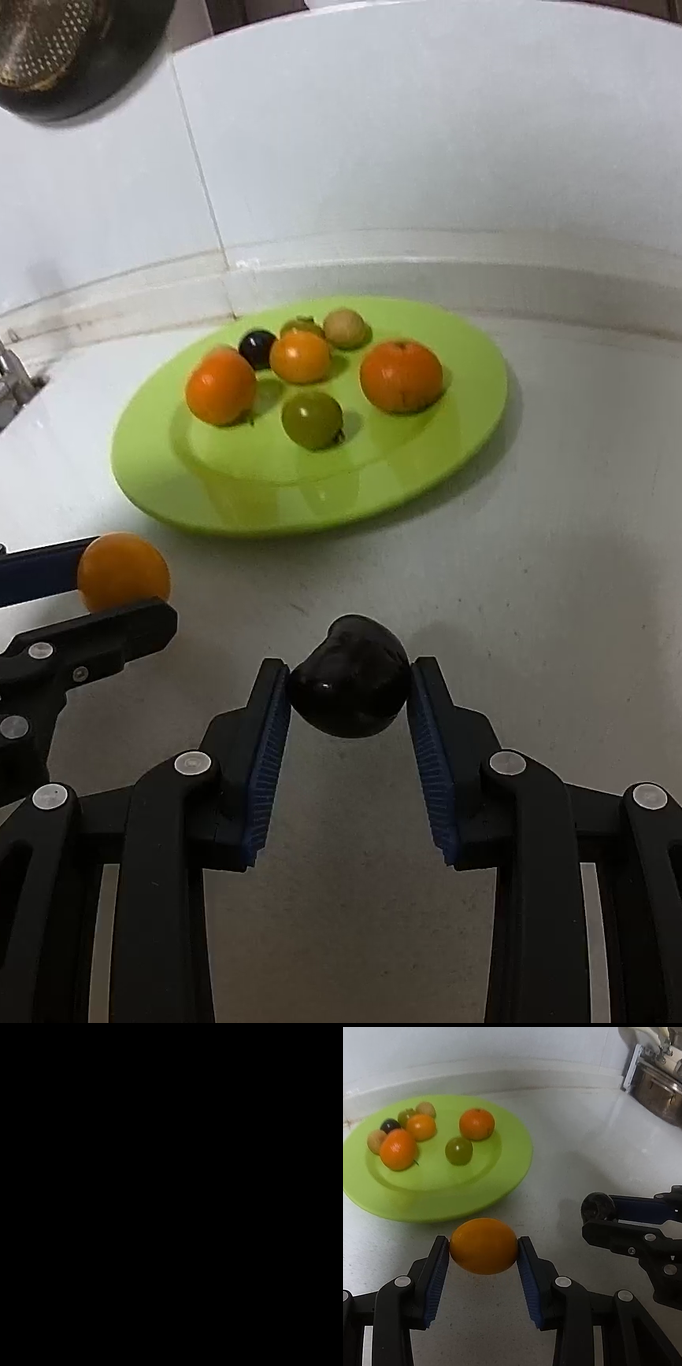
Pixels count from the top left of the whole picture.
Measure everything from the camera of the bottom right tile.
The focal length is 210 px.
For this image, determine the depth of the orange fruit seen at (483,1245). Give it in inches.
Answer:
4 inches
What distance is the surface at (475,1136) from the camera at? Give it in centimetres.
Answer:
23 centimetres
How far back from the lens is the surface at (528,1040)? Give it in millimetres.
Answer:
318 millimetres
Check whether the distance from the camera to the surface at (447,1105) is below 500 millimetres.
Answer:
yep
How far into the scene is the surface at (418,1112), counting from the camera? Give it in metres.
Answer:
0.23 metres
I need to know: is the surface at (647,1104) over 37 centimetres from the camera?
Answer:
yep
